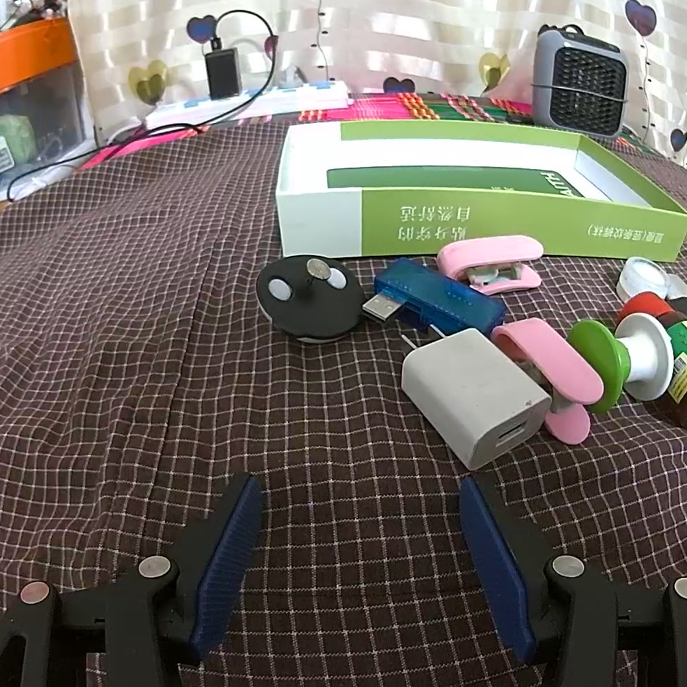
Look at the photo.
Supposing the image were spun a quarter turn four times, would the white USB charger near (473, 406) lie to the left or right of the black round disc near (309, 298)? right
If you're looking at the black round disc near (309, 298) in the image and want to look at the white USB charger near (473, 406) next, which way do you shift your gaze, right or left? right
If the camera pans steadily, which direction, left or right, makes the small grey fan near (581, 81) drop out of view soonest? left
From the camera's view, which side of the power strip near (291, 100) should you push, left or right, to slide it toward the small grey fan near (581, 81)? left
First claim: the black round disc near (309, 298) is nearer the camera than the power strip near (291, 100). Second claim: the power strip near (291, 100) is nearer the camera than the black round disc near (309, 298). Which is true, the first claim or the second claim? the first claim
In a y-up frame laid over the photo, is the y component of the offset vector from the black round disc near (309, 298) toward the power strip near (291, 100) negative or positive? positive
